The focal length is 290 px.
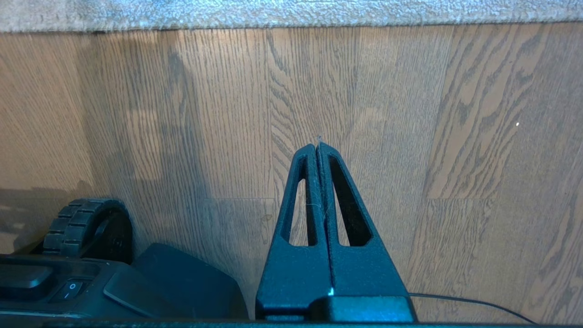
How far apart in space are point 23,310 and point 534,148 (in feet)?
2.254

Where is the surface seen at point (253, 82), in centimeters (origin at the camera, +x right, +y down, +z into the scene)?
(-5.6, -12.3, 42.6)

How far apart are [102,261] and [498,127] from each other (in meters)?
0.577

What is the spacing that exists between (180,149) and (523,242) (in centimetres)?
62.1

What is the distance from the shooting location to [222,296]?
0.512 meters

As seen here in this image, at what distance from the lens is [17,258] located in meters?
0.363

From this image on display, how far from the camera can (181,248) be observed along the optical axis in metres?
0.558

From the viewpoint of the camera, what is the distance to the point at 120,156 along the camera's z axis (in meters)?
0.487

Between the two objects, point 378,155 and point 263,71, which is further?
point 378,155

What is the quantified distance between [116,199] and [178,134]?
0.180 meters

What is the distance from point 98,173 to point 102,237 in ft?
0.386

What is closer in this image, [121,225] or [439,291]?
[121,225]

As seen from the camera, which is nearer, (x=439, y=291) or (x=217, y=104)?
(x=217, y=104)

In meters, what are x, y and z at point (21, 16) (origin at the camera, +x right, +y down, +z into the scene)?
(-0.360, -0.201, 0.391)

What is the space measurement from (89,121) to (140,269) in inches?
9.67

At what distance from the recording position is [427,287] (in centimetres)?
56.7

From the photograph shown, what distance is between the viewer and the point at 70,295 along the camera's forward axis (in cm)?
32.2

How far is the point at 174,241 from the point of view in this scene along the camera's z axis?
55.2 cm

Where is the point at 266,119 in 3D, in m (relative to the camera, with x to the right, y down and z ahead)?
(-0.040, -0.072, 0.448)

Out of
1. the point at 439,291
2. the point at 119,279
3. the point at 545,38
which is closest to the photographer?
the point at 119,279

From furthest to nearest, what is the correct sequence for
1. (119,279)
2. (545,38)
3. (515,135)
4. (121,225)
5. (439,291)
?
(439,291), (121,225), (515,135), (545,38), (119,279)

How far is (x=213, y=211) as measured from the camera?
0.521 meters

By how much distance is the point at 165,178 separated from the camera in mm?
500
